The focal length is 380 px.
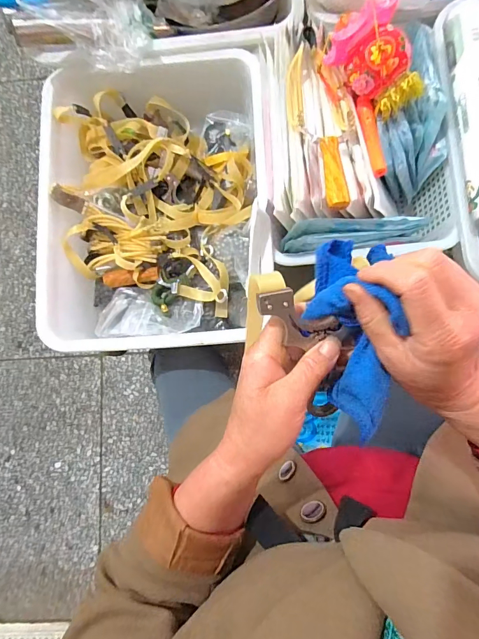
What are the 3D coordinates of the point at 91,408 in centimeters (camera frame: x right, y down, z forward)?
(-43.0, 26.2, 111.3)

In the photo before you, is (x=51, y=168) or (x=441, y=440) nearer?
(x=441, y=440)

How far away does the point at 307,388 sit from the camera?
26.4 centimetres

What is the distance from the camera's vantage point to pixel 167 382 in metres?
0.64

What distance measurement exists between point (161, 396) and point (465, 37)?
67.5 centimetres

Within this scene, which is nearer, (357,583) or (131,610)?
(357,583)

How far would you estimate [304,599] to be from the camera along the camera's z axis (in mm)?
211

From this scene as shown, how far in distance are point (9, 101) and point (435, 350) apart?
1.66 metres

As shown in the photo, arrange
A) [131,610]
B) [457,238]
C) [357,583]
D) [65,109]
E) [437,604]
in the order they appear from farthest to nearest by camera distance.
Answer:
[65,109] → [457,238] → [131,610] → [357,583] → [437,604]

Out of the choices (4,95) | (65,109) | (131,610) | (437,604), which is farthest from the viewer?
(4,95)

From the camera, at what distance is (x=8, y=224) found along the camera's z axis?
4.165 ft

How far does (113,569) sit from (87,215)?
19.99 inches

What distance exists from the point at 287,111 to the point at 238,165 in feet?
0.56

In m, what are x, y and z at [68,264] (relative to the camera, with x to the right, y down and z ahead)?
(-0.277, -0.087, 0.631)

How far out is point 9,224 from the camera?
1.27 metres

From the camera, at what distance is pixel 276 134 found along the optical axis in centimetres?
54.3

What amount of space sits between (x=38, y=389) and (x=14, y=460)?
0.682 ft

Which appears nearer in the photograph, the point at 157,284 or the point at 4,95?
the point at 157,284

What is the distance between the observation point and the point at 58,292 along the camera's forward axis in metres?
0.60

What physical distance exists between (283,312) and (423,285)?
94 millimetres

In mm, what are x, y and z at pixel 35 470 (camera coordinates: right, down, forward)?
(-581, 436, 1093)

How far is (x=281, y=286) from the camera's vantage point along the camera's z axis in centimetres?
27.3

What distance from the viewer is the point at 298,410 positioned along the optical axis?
0.26 m
